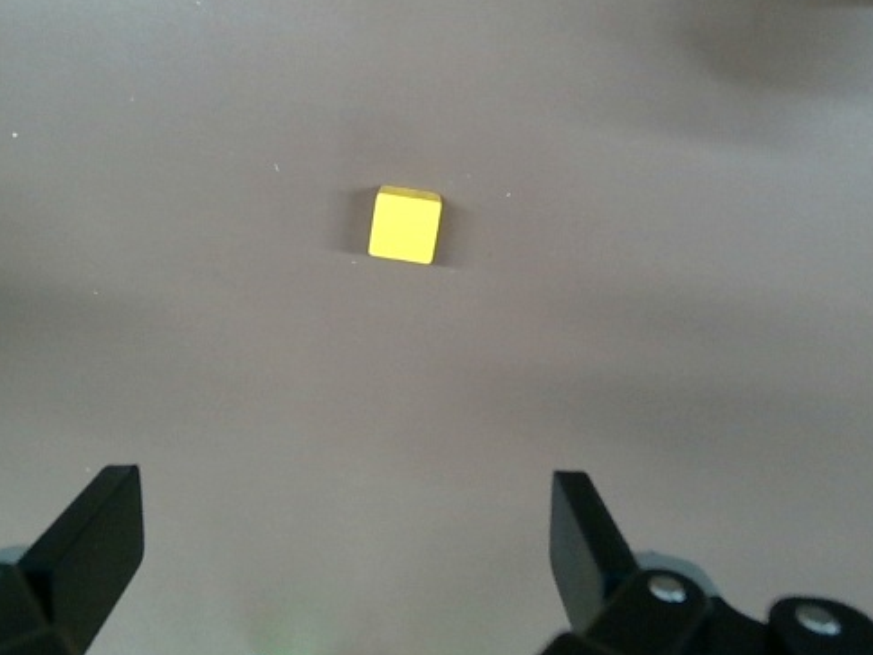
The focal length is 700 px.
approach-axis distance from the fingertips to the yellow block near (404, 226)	36.8 cm.
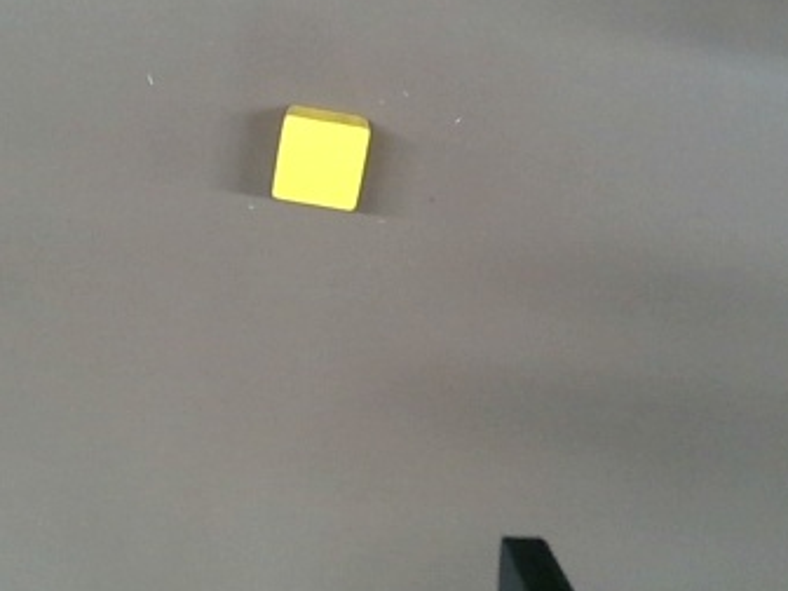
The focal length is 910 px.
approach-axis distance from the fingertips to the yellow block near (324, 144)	35.9 cm.
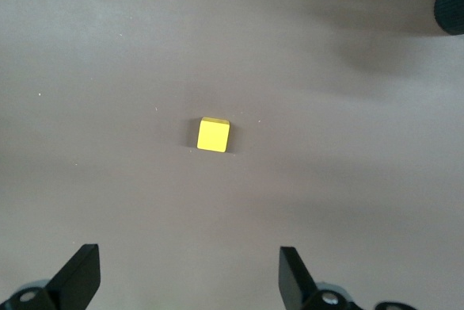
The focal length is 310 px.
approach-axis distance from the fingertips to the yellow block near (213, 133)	36.1 cm.
